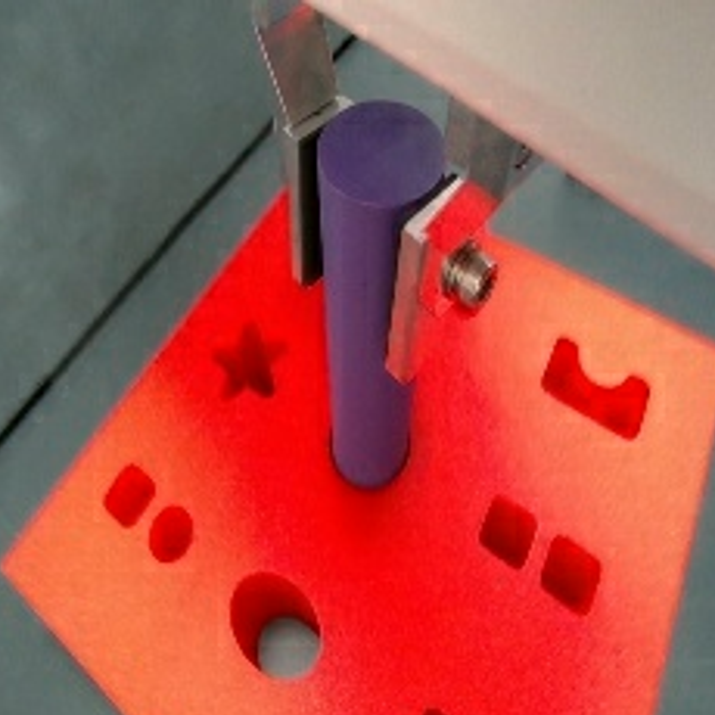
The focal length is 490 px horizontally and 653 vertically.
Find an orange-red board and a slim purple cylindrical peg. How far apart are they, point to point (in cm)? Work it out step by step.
Orange-red board: pixel (511, 601), depth ≈ 18.0 cm
Slim purple cylindrical peg: pixel (380, 163), depth ≈ 11.8 cm
Difference in the image plane ≈ 11.3 cm
Depth difference = 18.0 − 11.8 = 6.2 cm
Straight-line distance = √(difference in the image plane² + depth difference²) = √(11.3² + 6.2²) = 12.9 cm
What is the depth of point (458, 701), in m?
0.17
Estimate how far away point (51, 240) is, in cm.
29.4
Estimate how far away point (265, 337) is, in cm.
23.8
